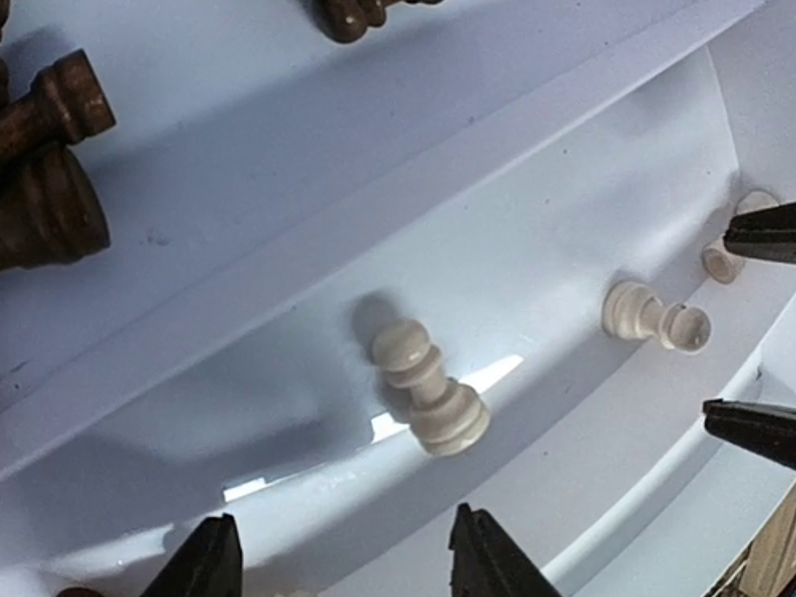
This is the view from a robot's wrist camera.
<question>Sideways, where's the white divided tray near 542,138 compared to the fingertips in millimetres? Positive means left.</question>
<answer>-30</answer>
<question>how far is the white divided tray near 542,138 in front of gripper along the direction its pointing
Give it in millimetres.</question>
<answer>18</answer>
